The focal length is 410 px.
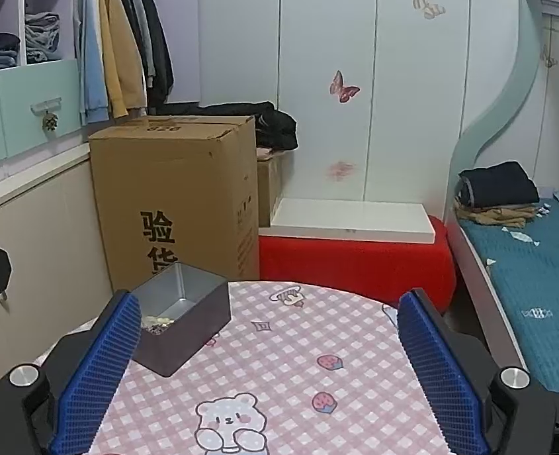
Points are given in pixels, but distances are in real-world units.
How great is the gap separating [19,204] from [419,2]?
1.584 meters

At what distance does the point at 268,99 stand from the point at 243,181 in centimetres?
60.9

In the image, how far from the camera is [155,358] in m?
0.445

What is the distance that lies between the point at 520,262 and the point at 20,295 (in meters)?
1.492

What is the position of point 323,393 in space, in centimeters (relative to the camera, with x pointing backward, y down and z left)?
(-43.6, 18.8, -5.0)

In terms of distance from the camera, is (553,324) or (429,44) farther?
(429,44)

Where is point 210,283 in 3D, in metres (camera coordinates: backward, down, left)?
(-0.556, 0.077, 0.094)

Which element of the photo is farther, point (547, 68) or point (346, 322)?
point (547, 68)

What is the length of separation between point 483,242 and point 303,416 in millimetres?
1167

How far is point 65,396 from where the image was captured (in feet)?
0.242

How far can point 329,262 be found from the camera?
154.4cm

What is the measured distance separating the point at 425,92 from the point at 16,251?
157.3 cm

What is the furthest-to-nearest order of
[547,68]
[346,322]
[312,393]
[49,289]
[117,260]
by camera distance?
[547,68], [117,260], [49,289], [346,322], [312,393]

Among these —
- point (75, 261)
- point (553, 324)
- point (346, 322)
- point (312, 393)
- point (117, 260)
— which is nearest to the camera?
point (312, 393)

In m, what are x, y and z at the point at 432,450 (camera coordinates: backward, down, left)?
(-0.349, 0.229, -0.154)

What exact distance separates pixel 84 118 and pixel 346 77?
3.401 ft

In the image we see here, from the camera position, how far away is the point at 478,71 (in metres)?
1.480

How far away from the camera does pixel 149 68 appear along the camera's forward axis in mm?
1418

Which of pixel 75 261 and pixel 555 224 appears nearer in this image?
pixel 75 261

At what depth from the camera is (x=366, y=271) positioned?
153.8 cm

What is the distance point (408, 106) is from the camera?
1.598m

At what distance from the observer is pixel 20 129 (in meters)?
0.942

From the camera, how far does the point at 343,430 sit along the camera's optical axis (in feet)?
1.265
